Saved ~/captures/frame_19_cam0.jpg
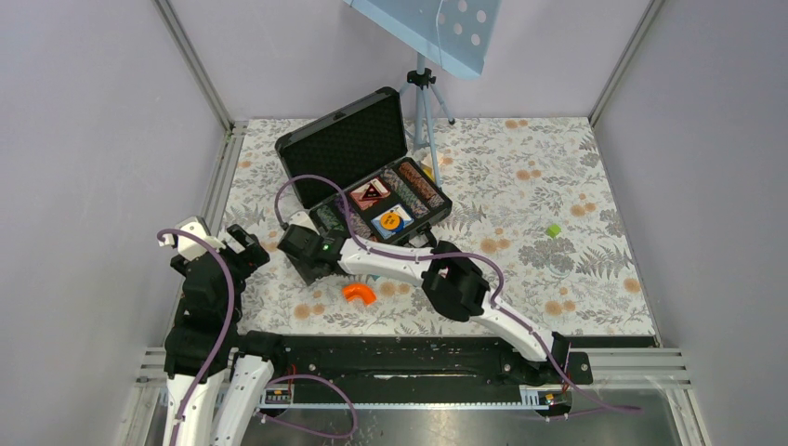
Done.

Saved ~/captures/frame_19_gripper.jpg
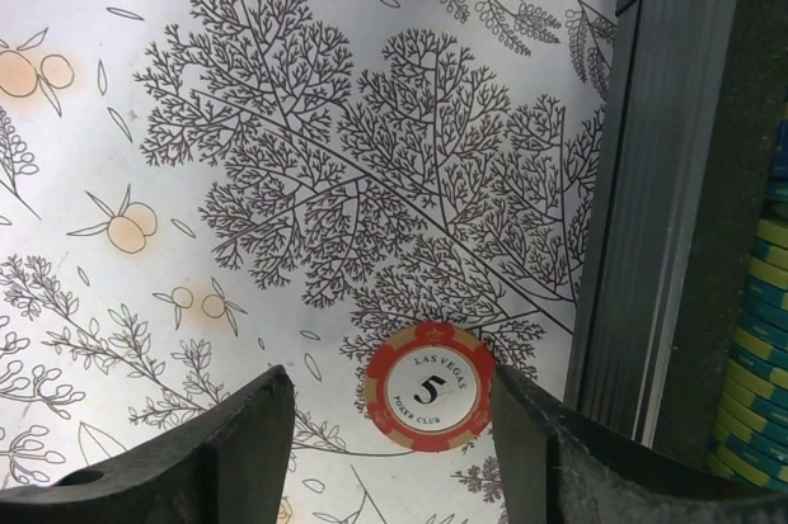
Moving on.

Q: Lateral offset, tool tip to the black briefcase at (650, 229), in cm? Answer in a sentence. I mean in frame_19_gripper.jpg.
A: The sideways correction needed to align the end effector with the black briefcase at (650, 229) is 5.1cm to the right.
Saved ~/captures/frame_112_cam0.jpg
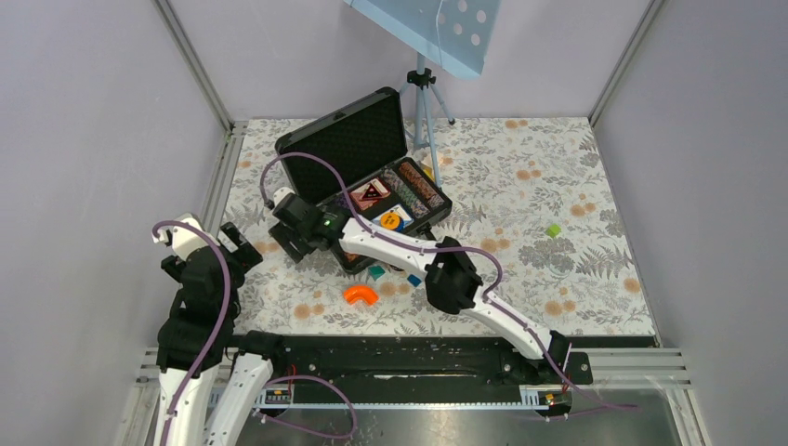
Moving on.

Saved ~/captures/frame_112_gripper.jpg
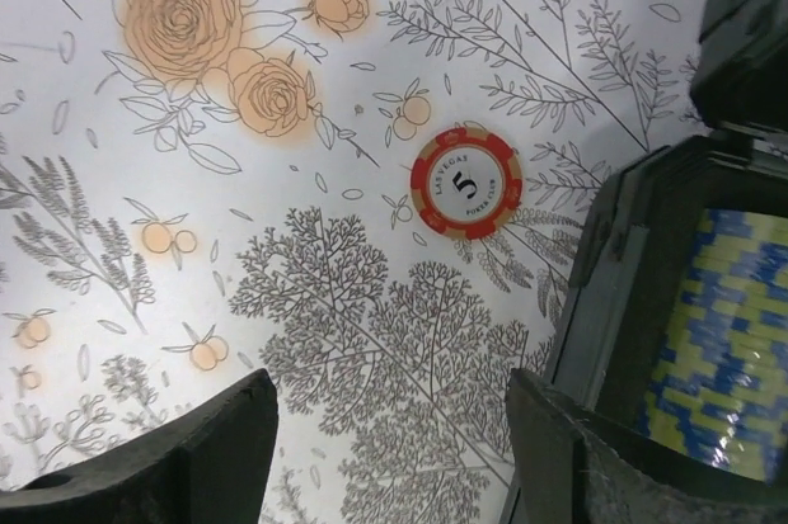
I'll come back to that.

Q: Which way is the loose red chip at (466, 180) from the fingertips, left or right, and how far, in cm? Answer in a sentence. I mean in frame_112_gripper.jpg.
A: Centering the tool tip on the loose red chip at (466, 180) calls for a sideways translation of 2.7cm to the right.
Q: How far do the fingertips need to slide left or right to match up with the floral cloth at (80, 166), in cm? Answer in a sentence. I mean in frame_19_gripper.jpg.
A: The arm's lateral step to align the jaws with the floral cloth at (80, 166) is 8.3cm to the left.
